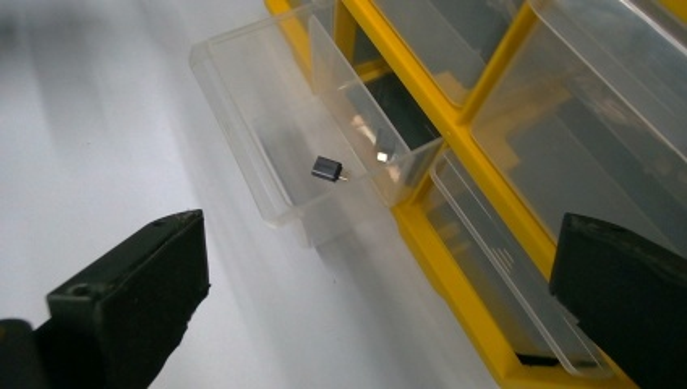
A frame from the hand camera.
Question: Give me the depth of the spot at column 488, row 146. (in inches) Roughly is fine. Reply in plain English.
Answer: In camera coordinates, the spot at column 488, row 146 has a depth of 6 inches.

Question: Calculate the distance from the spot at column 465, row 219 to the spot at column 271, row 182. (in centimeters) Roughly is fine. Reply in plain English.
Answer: The distance separating the spot at column 465, row 219 and the spot at column 271, row 182 is roughly 10 centimeters.

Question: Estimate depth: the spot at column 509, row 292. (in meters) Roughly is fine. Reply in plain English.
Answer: The z-distance from the camera to the spot at column 509, row 292 is 0.19 meters.

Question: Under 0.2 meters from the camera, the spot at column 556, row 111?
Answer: yep

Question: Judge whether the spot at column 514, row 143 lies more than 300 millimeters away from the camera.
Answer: nope

